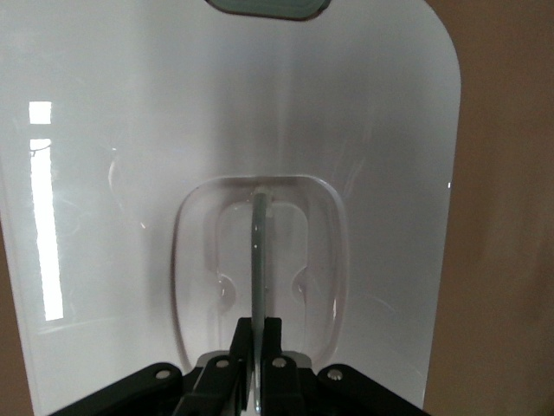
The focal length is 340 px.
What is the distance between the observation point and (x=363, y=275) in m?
0.23

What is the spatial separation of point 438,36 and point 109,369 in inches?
11.26

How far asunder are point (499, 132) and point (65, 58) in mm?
440

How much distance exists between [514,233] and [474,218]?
2.59 inches

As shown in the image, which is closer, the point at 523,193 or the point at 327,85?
the point at 327,85

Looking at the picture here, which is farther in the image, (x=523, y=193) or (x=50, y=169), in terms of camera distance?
(x=523, y=193)

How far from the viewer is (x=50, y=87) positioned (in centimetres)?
16.8

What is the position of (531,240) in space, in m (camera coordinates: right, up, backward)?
(0.332, -0.038, -0.438)

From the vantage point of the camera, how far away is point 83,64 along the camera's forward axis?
0.559ft

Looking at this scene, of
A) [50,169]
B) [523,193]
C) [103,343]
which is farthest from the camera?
[523,193]

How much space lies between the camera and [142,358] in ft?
0.67

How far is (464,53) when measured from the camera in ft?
1.23

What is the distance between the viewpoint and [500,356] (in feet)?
1.50

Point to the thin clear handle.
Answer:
(259, 251)

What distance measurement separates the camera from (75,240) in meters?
0.19

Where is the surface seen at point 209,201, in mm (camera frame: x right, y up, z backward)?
(-41, 6, -197)

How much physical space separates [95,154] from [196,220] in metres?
0.07

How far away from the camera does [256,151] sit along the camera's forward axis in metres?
0.20
